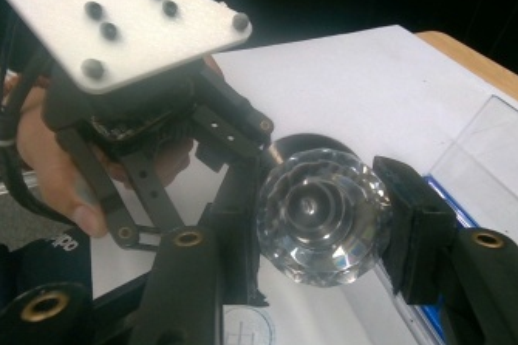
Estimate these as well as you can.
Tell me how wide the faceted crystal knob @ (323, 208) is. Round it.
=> Roughly 3 centimetres.
